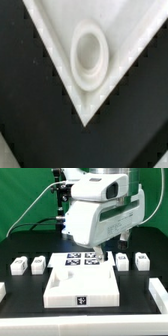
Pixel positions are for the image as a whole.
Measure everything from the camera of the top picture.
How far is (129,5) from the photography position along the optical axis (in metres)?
0.181

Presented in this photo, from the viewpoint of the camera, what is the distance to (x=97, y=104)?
16.1 cm

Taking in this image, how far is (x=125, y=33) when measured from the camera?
0.185 metres

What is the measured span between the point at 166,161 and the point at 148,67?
5.8cm

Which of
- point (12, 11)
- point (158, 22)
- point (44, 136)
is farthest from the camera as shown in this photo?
point (44, 136)

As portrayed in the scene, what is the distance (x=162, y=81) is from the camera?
19.3 centimetres

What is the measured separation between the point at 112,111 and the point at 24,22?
0.099 metres

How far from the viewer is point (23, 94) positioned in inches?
7.40

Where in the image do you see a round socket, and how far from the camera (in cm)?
(88,51), 17.6 cm

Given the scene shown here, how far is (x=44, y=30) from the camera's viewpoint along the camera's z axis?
0.491 ft

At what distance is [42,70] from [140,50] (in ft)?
0.302

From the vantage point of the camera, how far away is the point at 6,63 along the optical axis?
18.2cm

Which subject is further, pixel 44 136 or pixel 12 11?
pixel 44 136

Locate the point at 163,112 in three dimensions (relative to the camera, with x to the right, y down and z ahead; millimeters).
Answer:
(83, 17, 197)

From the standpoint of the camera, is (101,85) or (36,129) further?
(36,129)

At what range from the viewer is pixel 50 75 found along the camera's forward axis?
0.608 ft

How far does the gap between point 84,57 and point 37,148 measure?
74 mm

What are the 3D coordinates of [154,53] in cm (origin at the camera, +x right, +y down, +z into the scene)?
(6.9, -1.7, 18.7)
